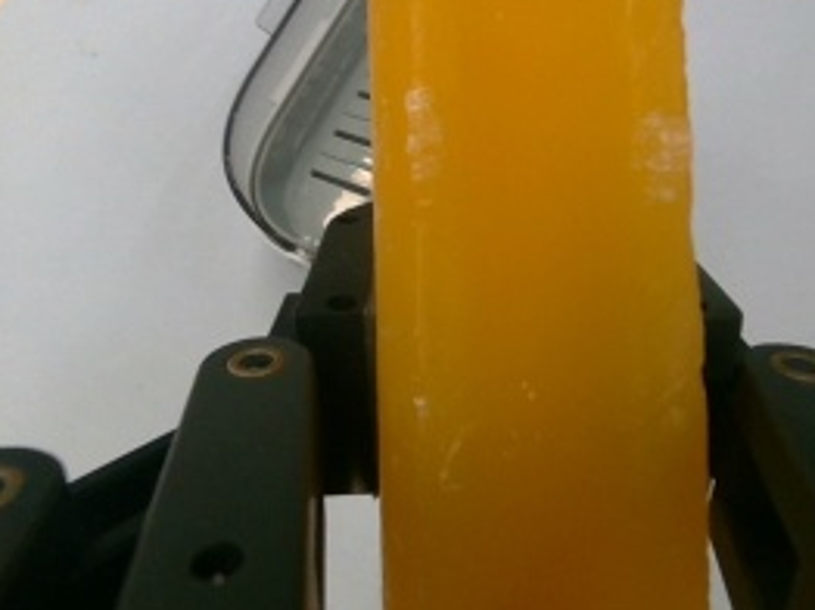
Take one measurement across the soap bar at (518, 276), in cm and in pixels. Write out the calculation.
True size ≈ 3.5 cm
Opposite edges: (379, 279), (696, 273)
Apparent size = √((696 - 379)² + (279 - 273)²) = 317 px
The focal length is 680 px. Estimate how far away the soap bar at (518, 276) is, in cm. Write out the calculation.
Depth = focal length × true size / apparent size = 680 × 3.5 / 317 = 7.5 cm
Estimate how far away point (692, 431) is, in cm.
7.3
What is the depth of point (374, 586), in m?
0.22
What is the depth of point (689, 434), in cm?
7.3
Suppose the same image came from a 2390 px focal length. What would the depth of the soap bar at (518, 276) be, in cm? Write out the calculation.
Depth = focal length × true size / apparent size = 2390 × 3.5 / 317 = 26.4 cm
